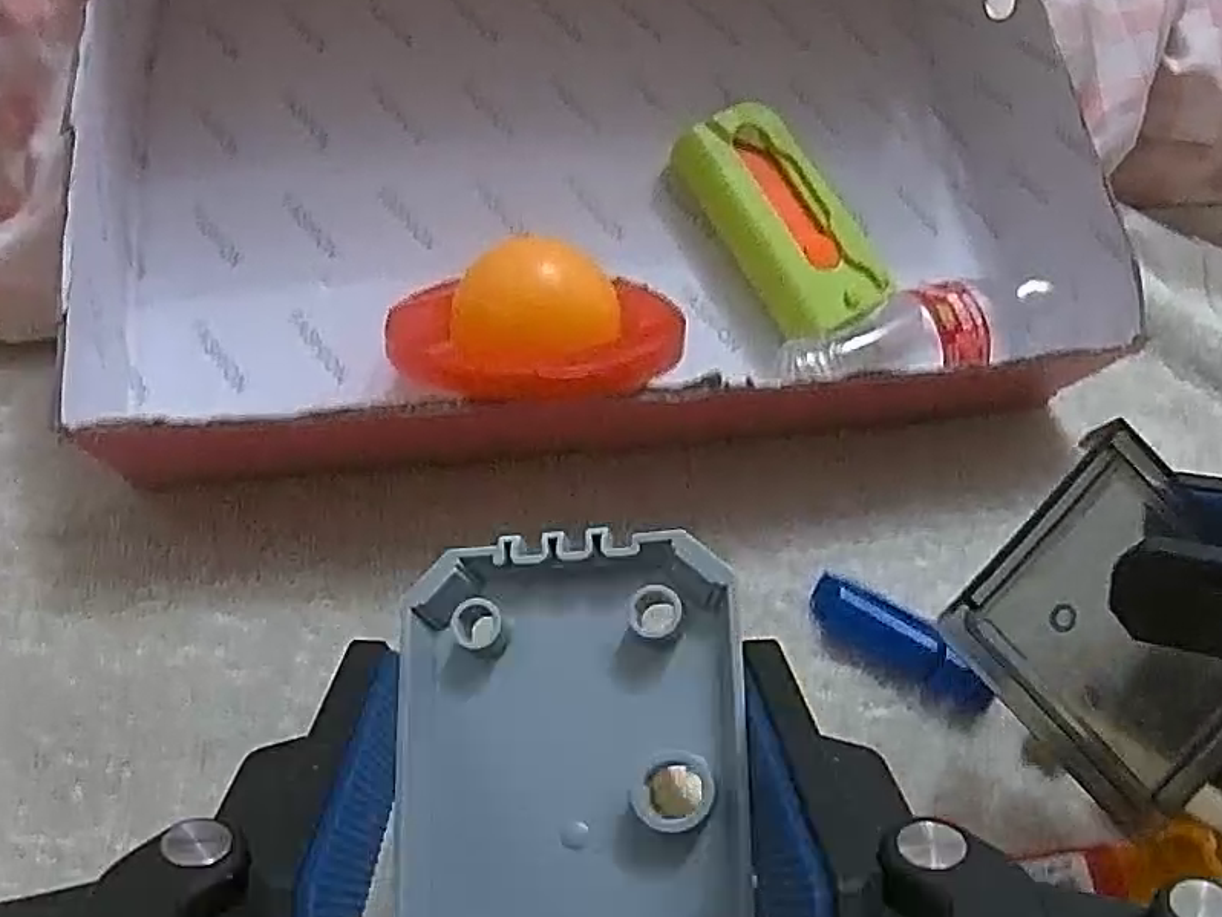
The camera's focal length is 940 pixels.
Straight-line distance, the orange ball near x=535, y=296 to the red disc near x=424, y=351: 27 mm.
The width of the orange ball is 37 mm.
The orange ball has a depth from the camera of 204 mm.
